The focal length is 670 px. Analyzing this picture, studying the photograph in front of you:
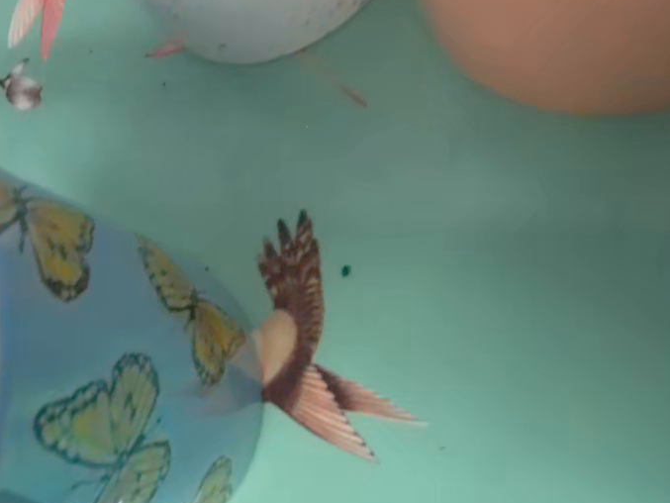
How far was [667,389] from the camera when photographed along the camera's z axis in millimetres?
167

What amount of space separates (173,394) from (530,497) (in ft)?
0.28

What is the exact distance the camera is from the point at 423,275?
183 millimetres

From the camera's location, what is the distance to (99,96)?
0.22 metres

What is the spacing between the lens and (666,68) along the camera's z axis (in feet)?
0.53

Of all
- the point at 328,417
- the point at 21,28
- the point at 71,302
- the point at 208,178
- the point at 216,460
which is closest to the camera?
the point at 71,302

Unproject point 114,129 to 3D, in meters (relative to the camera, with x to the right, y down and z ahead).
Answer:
(-0.074, -0.039, 0.217)

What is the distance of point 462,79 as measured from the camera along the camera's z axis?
19.0 centimetres

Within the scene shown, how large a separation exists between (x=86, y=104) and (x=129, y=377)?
0.443ft

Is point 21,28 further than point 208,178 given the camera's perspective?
Yes

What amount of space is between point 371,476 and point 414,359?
0.095 feet

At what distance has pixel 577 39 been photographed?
0.484ft

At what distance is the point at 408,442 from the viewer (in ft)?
0.57

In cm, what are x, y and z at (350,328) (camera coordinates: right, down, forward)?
(0.3, 1.9, 18.4)

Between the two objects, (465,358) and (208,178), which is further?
(208,178)

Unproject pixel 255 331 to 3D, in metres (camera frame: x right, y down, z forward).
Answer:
(-0.023, 0.021, 0.190)

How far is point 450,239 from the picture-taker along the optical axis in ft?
0.60

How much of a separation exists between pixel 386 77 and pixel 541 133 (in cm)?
4.0

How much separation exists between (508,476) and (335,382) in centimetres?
4.2

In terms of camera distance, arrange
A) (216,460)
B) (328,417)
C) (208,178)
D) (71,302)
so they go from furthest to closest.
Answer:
(208,178), (328,417), (216,460), (71,302)

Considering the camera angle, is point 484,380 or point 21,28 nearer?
point 484,380

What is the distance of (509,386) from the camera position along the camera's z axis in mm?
173

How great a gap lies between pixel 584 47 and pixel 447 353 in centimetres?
6.8
